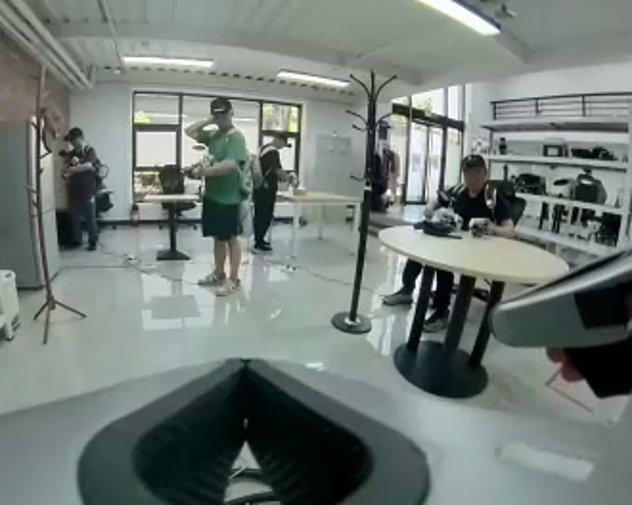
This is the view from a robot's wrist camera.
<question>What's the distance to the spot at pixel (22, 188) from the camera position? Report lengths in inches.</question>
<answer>59.3 in</answer>
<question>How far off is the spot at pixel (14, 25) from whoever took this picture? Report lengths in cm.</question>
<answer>123.9 cm</answer>
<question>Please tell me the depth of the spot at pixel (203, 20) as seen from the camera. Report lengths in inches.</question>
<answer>101.1 in</answer>
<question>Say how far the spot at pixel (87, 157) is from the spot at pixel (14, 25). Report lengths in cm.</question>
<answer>169.7 cm</answer>
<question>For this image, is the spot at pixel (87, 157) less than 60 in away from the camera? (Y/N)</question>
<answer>N</answer>
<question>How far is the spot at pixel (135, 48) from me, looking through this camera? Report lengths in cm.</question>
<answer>297.9 cm</answer>
